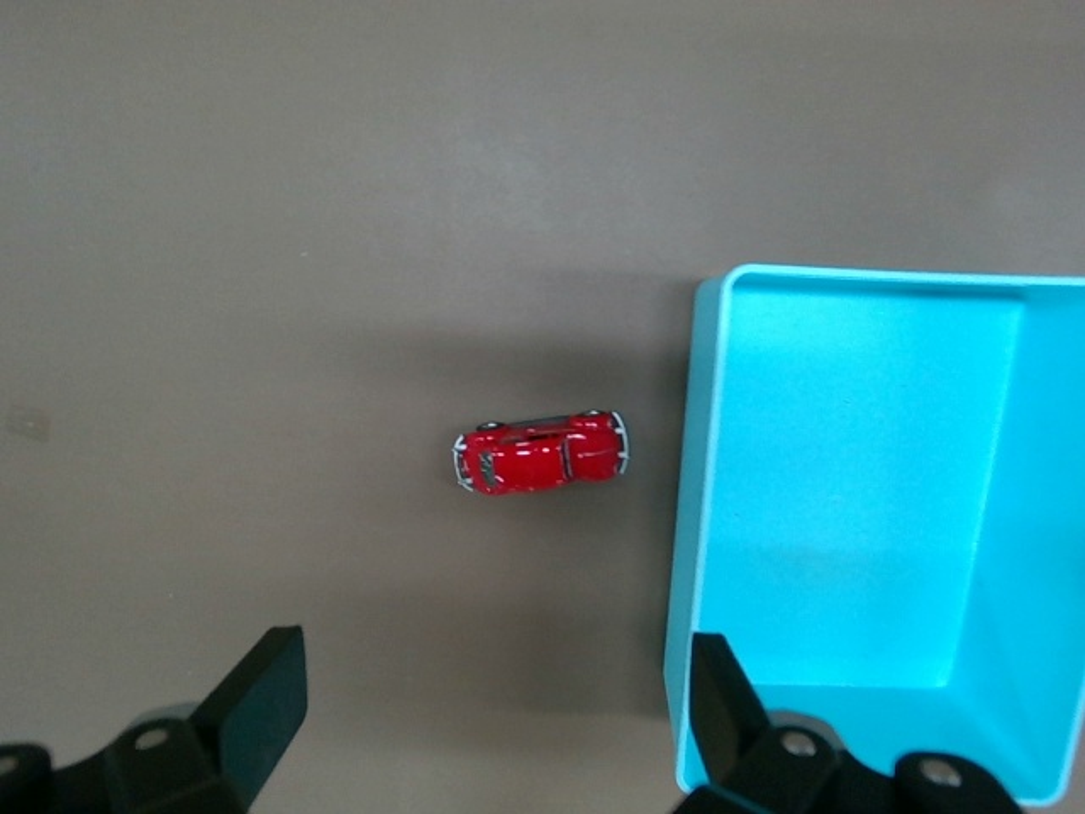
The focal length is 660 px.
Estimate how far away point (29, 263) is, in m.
0.426
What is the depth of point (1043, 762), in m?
0.401
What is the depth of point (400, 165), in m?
0.415
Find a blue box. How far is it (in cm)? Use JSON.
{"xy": [879, 538], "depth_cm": 46.8}
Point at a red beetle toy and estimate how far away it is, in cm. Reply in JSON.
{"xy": [545, 453], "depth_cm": 42.3}
